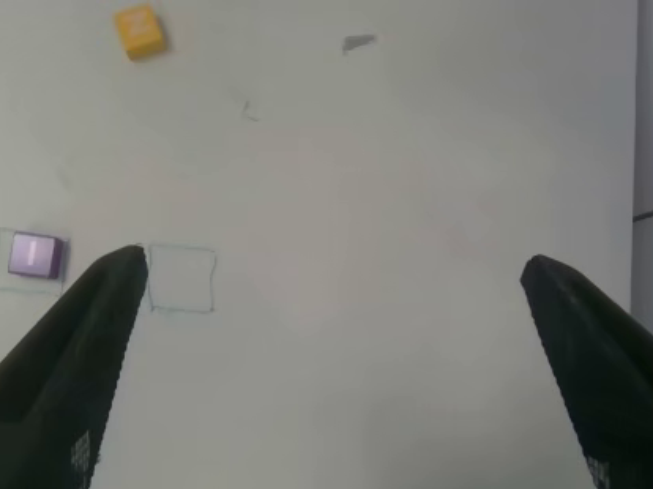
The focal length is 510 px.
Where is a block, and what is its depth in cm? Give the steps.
Position in the image: (138, 29)
Edge pixels: (120, 38), (158, 25)
Span in pixels = √((158 − 120)² + (38 − 25)²) = 40 px
Real span ≈ 3.0 cm
Depth = focal length × real span ÷ span in pixels = 510 × 3.0 ÷ 40 = 38.2 cm
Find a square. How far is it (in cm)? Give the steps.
Position in the image: (180, 265)
Edge pixels: (180, 309), (182, 246)
Span in pixels = √((182 − 180)² + (309 − 246)²) = 63 px
Real span ≈ 4.7 cm
Depth = focal length × real span ÷ span in pixels = 510 × 4.7 ÷ 63 = 38.0 cm
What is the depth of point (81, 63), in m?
0.386
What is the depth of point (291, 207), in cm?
39.4
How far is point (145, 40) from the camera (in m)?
0.376
